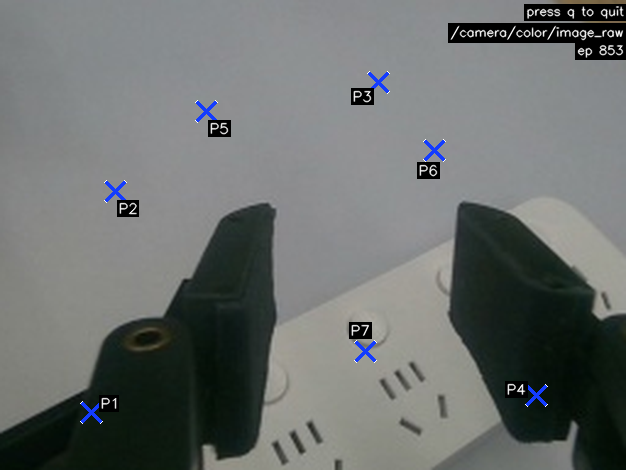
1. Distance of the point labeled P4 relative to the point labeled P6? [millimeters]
237 millimetres.
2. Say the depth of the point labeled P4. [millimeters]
78 millimetres.
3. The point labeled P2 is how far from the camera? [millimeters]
266 millimetres.
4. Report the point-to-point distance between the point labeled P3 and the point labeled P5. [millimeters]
109 millimetres.
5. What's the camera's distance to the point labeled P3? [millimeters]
331 millimetres.
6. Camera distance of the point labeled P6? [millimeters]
301 millimetres.
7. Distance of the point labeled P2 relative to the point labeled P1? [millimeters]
226 millimetres.
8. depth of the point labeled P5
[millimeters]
304 millimetres.
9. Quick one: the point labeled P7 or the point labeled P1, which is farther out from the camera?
The point labeled P7.
